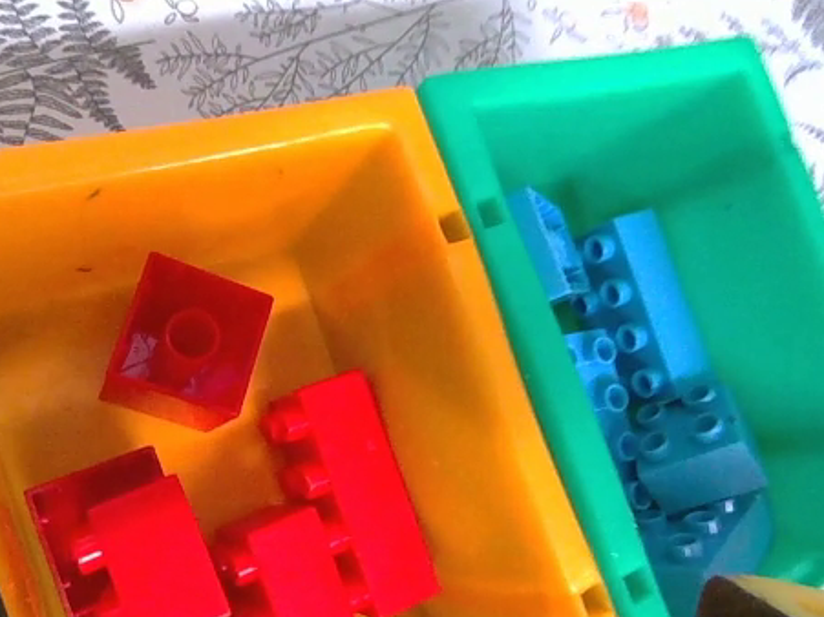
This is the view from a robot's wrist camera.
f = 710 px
In normalised coordinates running from -1 at the right edge to +1 at the left edge, is the teal bin near (678, 132)'s horizontal coordinate negative or positive? Return JSON.
Answer:
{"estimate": "negative"}
Would someone who claims the teal bin near (678, 132) lies left of the image centre be mistaken? Return JSON.
Answer:
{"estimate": "yes"}
